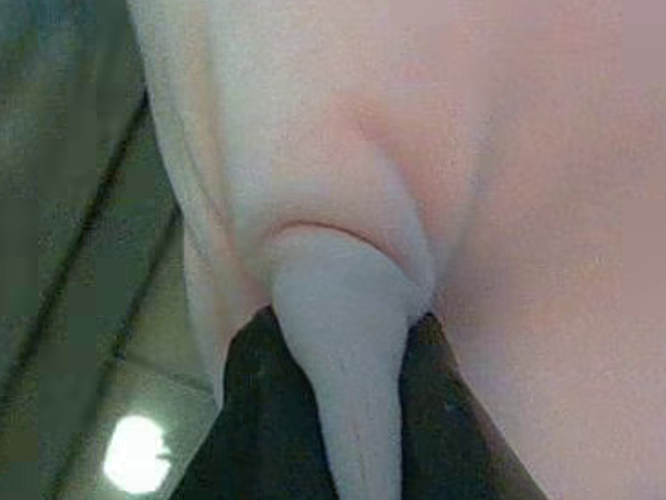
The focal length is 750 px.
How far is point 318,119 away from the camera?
0.089 meters

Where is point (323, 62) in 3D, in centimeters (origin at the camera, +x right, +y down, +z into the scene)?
(-0.1, -2.2, 9.0)

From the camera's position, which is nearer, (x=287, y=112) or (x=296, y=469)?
(x=296, y=469)

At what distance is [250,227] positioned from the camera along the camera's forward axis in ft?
0.291

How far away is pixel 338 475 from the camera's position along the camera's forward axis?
0.064 m

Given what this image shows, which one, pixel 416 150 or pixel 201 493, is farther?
pixel 416 150

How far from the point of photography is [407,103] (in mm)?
91

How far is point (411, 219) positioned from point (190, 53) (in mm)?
34

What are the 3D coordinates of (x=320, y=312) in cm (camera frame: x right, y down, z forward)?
(-0.1, 0.6, 7.5)

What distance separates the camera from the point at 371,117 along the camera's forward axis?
9.0cm

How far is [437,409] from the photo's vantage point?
69 mm

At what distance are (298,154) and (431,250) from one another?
0.021 metres

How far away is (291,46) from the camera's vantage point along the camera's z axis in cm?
9.0

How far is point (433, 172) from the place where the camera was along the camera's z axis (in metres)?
0.092

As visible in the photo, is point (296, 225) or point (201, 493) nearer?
point (201, 493)

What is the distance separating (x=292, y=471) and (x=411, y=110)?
47 millimetres

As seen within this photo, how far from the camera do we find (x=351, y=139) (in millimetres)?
89

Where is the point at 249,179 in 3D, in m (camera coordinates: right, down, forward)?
(-0.010, -0.008, 0.089)

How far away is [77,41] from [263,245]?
8.56 inches
